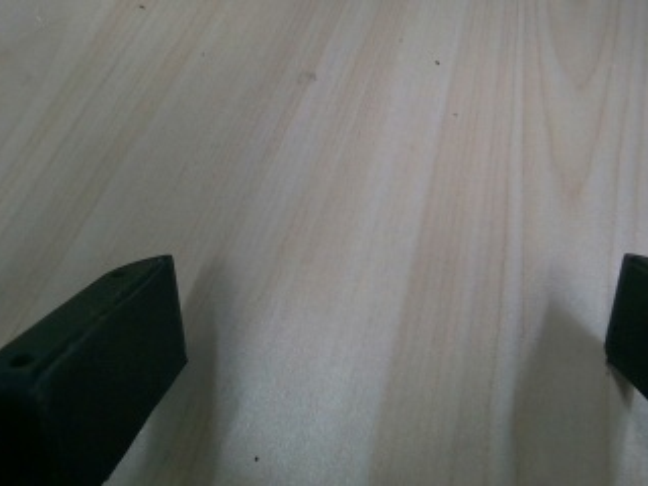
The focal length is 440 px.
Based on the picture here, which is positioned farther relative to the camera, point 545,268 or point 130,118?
point 130,118

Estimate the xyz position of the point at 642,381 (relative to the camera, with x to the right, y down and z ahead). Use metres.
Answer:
(0.055, 0.024, 0.072)

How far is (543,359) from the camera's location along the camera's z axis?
0.307 ft

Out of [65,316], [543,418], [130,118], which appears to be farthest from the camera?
[130,118]

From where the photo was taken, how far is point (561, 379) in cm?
9.2

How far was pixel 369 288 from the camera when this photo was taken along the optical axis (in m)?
0.103

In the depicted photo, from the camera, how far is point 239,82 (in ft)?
0.442

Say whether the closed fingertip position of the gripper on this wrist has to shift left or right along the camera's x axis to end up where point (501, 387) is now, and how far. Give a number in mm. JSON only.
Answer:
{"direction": "right", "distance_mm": 21}

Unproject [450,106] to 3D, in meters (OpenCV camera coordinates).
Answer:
(0.037, -0.040, 0.127)

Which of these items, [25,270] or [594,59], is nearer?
[25,270]

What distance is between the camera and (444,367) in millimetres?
94

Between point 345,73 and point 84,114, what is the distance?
0.078m

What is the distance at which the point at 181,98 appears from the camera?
0.133 metres

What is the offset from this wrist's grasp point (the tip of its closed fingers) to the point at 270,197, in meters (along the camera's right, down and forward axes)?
(-0.030, -0.019, 0.003)

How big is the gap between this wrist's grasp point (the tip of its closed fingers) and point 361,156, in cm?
3.3

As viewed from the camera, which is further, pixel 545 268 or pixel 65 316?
pixel 545 268

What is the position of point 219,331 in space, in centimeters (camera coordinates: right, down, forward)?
(-2.3, 2.0, 10.0)

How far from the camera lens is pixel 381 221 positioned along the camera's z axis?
11.1 centimetres

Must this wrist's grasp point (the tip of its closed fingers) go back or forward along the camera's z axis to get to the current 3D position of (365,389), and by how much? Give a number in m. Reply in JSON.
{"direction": "back", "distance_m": 0.020}

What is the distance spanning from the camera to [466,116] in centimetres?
12.5

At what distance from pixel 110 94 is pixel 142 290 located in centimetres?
8.6

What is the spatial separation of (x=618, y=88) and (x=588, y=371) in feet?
0.293

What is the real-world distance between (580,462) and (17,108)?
0.171 meters

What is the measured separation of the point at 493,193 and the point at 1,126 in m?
0.139

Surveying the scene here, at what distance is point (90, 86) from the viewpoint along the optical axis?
0.447 feet

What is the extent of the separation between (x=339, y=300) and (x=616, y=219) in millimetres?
74

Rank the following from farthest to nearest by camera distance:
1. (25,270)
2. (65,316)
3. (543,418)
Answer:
(25,270), (543,418), (65,316)
